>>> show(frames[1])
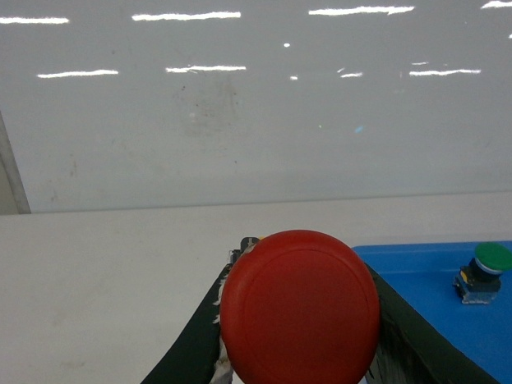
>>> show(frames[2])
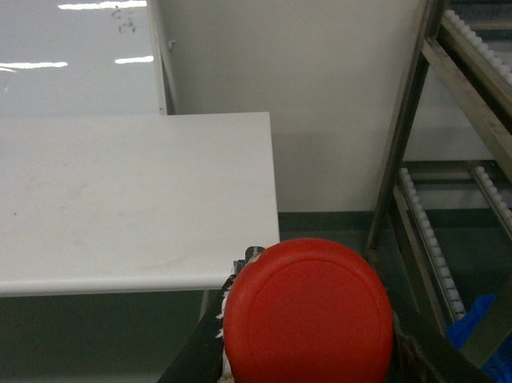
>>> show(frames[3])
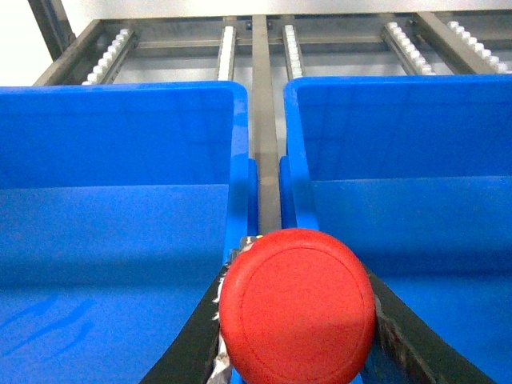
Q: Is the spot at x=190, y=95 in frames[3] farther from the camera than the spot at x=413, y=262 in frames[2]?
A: no
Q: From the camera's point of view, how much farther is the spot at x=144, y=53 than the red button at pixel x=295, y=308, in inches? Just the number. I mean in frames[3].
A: 32.7
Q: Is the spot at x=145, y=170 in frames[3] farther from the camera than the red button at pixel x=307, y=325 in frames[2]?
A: yes
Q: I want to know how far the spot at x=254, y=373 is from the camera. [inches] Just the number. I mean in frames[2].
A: 2.5
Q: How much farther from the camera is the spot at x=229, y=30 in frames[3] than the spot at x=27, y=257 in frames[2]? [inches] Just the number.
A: 13.5
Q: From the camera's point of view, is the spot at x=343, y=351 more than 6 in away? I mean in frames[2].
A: no
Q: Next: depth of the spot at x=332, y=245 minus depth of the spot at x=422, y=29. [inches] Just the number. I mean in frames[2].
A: -31.3
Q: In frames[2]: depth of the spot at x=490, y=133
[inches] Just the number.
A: 24.5
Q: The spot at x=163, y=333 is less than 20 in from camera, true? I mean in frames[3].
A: yes
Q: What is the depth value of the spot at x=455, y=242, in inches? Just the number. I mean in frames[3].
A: 16.1
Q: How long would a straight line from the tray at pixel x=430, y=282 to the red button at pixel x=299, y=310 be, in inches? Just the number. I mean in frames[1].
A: 15.9
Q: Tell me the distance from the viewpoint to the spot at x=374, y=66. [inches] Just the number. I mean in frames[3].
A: 37.6
